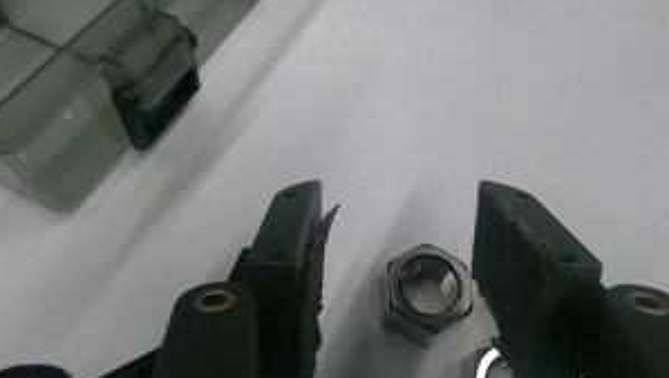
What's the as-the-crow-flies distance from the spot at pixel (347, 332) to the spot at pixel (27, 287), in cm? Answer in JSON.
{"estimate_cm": 7.9}
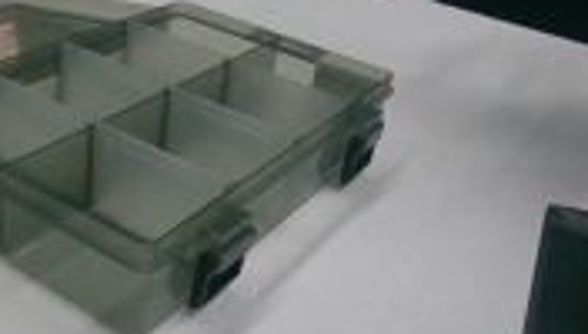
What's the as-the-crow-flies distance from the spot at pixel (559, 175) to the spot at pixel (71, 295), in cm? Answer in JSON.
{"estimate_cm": 27.3}
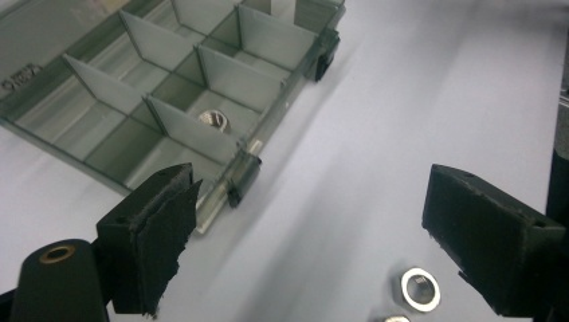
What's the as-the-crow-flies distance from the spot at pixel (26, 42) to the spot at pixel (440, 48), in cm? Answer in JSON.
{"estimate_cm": 35.0}
